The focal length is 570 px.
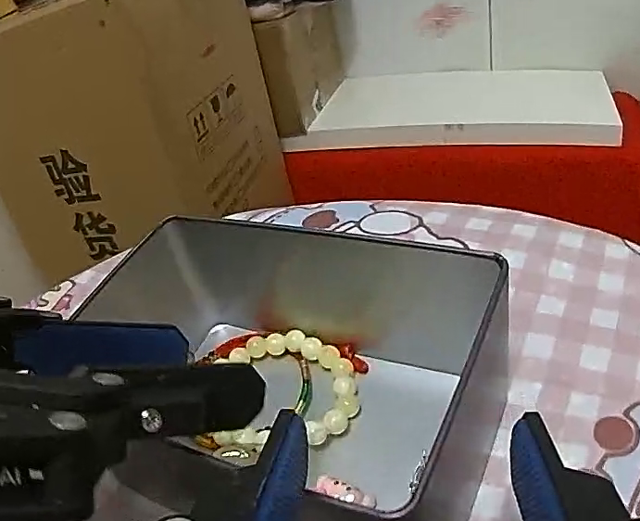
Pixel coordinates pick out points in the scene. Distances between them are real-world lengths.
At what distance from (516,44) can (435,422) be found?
120.8 centimetres

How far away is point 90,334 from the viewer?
0.554 ft

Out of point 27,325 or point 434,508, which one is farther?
point 27,325

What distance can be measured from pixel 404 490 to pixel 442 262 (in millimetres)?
80

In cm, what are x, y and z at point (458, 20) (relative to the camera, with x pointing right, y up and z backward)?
(30.1, 55.3, -121.0)

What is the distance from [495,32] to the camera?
3.930ft

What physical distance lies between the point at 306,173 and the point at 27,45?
61.1cm

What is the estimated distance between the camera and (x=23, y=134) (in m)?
0.83

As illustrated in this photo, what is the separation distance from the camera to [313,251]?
20.8cm

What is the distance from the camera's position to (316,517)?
13.1 centimetres

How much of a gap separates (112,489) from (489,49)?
126.4cm

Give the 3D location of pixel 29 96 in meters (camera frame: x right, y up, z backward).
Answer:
(-0.453, 0.250, -0.777)

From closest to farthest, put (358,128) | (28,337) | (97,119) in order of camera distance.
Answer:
(28,337)
(97,119)
(358,128)

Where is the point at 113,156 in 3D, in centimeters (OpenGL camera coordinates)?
(-31.1, 15.5, -81.2)

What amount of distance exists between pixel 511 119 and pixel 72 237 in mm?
841

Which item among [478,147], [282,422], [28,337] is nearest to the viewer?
[282,422]

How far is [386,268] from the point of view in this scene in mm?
196

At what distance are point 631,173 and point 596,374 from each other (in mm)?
896

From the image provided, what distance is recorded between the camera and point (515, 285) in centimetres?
24.8

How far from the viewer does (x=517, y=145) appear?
1025 millimetres

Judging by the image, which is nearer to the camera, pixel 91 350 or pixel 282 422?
pixel 282 422

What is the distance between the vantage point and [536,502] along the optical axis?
0.297 ft

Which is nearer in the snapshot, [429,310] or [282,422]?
[282,422]
